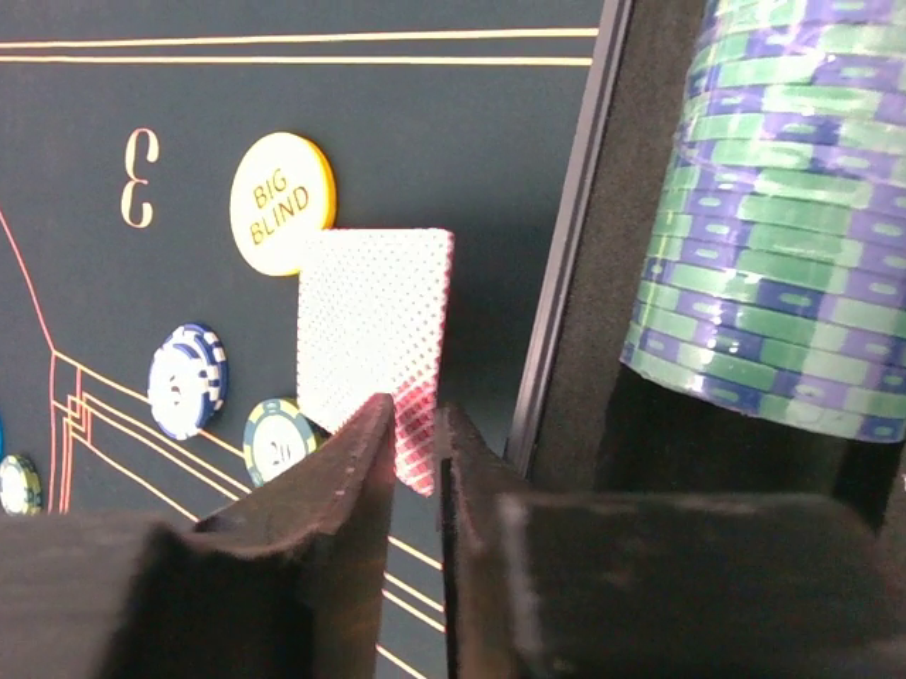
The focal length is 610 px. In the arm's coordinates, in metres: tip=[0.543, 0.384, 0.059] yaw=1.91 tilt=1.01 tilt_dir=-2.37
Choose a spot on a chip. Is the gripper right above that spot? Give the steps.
Chip: at (279, 432)
Spot straight below the gripper: (414, 409)
Gap right in the image ≈ -0.082 m
Gap up in the image ≈ -0.016 m
Image right, in the arm's axes = (cos(yaw), sin(yaw)) = (cos(1.91), sin(1.91)) = (-0.333, 0.943)
Image up, in the arm's axes = (-sin(yaw), cos(yaw)) = (-0.943, -0.333)
Move = gap right · image right + gap up · image up = -0.082 · (-0.333, 0.943) + (-0.016) · (-0.943, -0.333) = (0.042, -0.072) m
New position = tip + move = (0.543, 0.384) + (0.042, -0.072) = (0.585, 0.312) m
Length of the move = √(0.042² + (-0.072)²) = 0.083 m
Lined up (within 0.02 m)? 0.083 ≥ 0.02, so no
